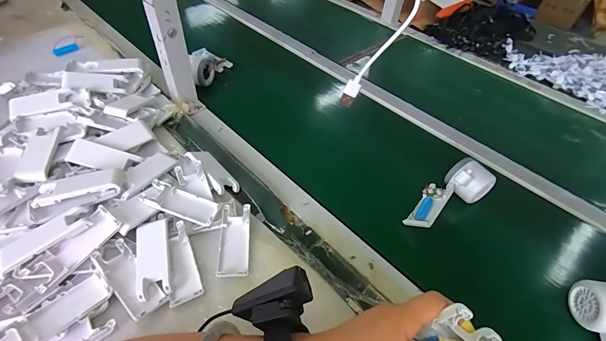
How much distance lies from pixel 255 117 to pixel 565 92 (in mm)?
747

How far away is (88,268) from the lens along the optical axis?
381 millimetres

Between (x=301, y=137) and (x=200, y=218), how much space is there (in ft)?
1.543

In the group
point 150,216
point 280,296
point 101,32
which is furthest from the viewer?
point 101,32

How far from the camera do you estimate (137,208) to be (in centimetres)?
42.4

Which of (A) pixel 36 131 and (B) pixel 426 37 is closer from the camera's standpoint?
(A) pixel 36 131

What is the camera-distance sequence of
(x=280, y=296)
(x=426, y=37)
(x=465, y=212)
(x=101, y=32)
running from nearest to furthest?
(x=280, y=296) < (x=465, y=212) < (x=101, y=32) < (x=426, y=37)

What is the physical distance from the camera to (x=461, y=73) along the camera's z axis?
0.791 meters

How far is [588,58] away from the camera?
2.536ft

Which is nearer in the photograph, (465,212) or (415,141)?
(465,212)

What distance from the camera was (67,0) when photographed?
0.927 metres

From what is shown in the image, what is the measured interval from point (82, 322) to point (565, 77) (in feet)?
3.427

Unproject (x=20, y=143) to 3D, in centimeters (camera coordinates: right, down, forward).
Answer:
(-43.3, -4.1, 48.4)

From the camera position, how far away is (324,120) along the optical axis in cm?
85.6

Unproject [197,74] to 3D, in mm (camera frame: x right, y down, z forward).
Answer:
(-217, -199, 653)

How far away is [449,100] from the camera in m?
0.803

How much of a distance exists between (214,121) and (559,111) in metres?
0.826

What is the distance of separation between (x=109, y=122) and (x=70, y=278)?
0.916 ft

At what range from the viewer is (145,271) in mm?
377

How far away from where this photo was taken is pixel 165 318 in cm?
35.7

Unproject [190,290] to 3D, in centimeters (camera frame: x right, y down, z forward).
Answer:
(-13.4, 14.4, 37.7)

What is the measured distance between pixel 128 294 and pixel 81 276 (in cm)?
7.5
